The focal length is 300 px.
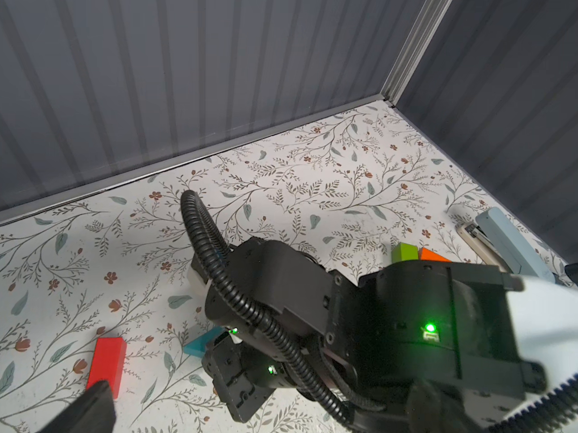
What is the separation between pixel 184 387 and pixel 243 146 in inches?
16.12

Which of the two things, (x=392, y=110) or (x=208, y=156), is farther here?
(x=392, y=110)

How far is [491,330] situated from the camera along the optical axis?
16.6cm

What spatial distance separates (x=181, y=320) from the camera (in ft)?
1.268

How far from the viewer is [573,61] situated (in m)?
0.572

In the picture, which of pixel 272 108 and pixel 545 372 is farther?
pixel 272 108

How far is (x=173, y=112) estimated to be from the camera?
0.502 meters

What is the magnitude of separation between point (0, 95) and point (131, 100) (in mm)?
155

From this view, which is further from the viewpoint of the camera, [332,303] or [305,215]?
[305,215]

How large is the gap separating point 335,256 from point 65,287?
1.303 ft

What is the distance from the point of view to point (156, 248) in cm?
43.6

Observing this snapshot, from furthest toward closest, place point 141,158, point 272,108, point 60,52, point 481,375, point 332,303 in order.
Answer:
point 272,108
point 141,158
point 60,52
point 332,303
point 481,375

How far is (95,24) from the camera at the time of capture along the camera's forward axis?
0.347 m

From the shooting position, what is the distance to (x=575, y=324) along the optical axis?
0.537ft

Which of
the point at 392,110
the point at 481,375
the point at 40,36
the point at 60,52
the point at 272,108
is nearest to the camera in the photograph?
the point at 481,375

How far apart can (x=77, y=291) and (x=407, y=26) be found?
0.822m

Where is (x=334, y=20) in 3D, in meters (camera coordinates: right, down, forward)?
(0.081, -0.340, 0.578)

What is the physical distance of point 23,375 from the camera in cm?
31.1

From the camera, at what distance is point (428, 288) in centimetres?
17.8

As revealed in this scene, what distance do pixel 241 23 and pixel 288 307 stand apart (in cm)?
45.2

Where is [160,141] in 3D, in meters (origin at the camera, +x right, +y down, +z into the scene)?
(-0.234, -0.128, 0.526)

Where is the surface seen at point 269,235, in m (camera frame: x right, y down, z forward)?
(-0.034, 0.030, 0.495)

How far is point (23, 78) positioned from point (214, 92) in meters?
0.270
